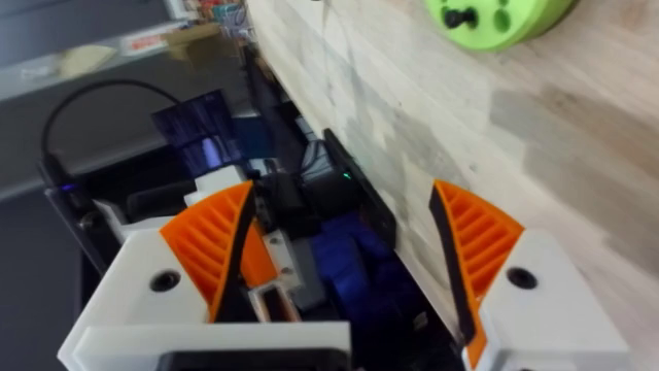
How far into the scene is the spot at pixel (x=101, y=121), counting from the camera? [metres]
Around 2.671 metres

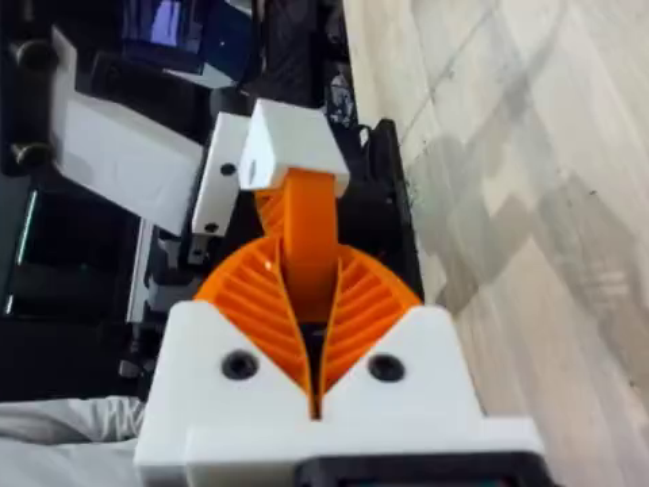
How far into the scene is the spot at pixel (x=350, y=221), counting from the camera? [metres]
Around 0.412 metres

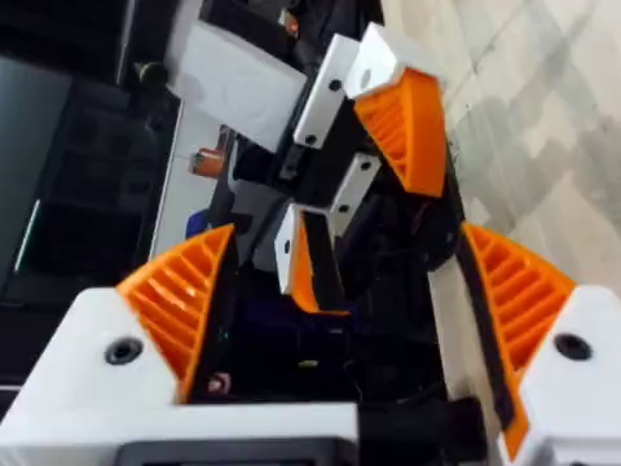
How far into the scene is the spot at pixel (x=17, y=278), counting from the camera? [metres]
Around 3.286 metres

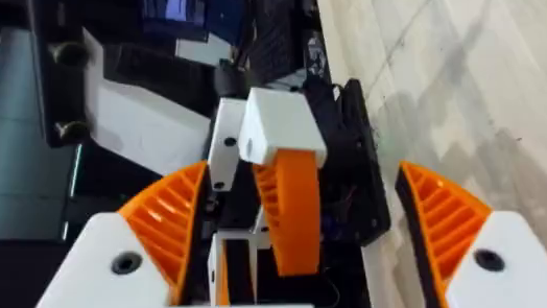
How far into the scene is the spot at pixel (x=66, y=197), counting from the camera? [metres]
Around 3.333 metres

